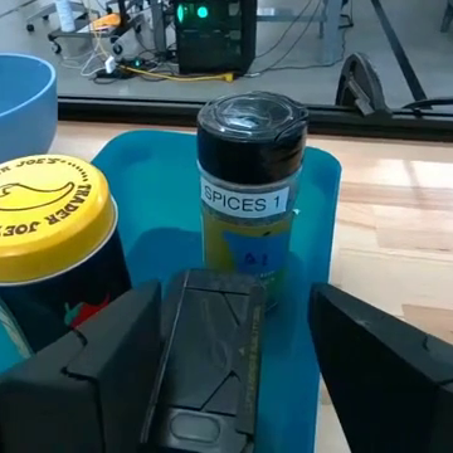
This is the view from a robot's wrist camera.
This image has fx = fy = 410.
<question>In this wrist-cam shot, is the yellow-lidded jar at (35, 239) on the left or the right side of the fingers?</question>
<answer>Confirmed: left.</answer>
